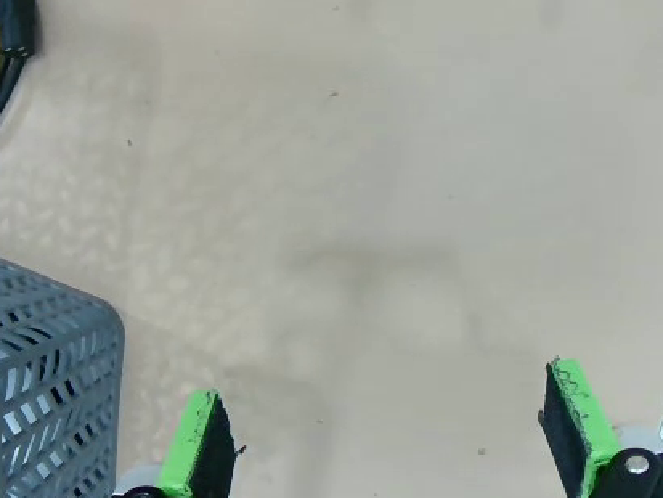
Could you tell me how far apart point <0, 286> and point <124, 360> really are (cm)?
=> 8.1 cm
Could you tell me how far apart point <318, 180> and point <73, 391> really are (cm)?
=> 15.9 cm
Could you tell me how far apart point <21, 95> and point <506, 77> really are (cm)?
=> 27.1 cm
How far back from the lens is point <506, 77> (cm)?
=> 26.2 cm
Ranking point <0, 286> and point <124, 360> by distance from the camera, which comes out farther?
=> Point <124, 360>
Quick one: depth of point <73, 391> (cm)?
=> 25.8 cm
Depth reading at point <21, 95> (cm)?
=> 30.2 cm
